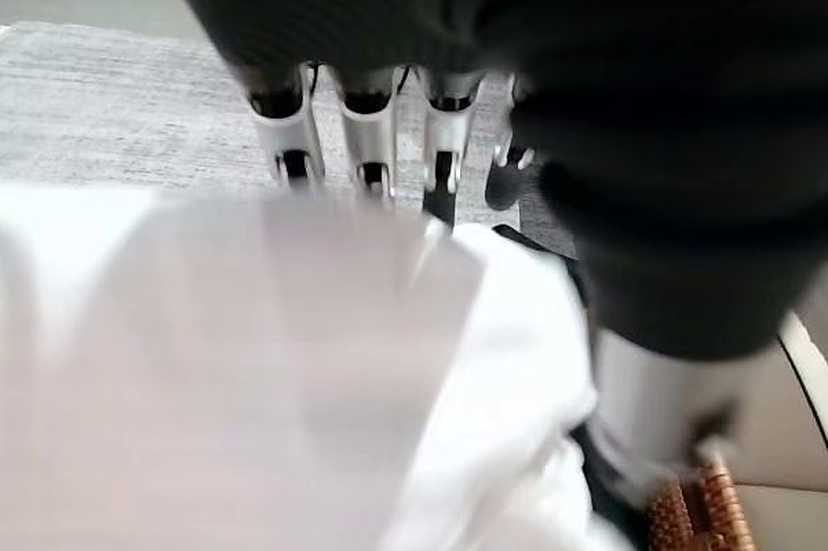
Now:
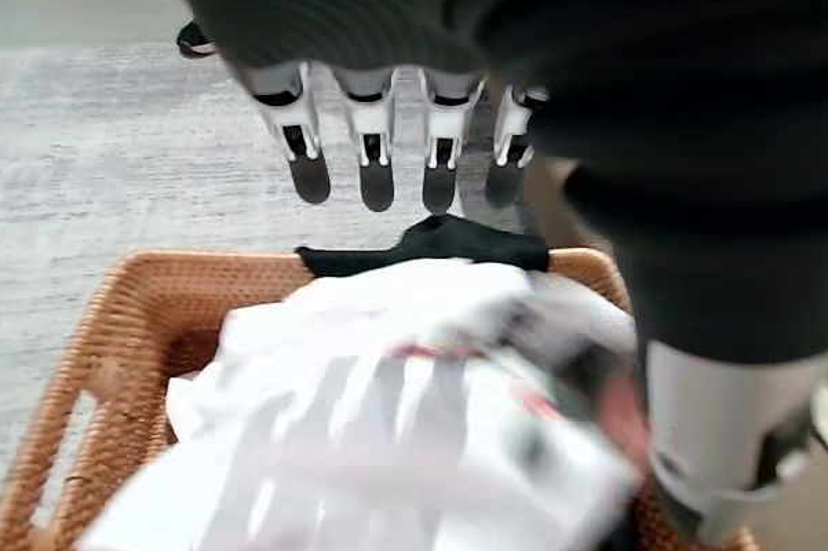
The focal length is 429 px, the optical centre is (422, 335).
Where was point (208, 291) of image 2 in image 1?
hidden
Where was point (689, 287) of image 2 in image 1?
on the gripper
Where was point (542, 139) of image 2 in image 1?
on the gripper
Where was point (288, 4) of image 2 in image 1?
on the gripper
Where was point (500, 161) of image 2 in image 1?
on the gripper
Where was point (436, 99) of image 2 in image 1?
on the gripper
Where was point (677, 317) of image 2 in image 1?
on the gripper
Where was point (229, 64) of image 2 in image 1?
on the gripper
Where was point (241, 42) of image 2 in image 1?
on the gripper
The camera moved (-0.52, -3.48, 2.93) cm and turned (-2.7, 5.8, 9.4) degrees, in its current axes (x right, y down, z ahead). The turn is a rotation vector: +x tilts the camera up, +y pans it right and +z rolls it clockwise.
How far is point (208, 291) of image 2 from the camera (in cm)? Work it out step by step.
Match in image 1: hidden, so can't triangulate
Depth ≈ 34.6 cm
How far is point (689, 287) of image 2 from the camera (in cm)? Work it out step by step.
Match in image 1: it moves with the camera, so can't triangulate
Depth ≈ 6.6 cm
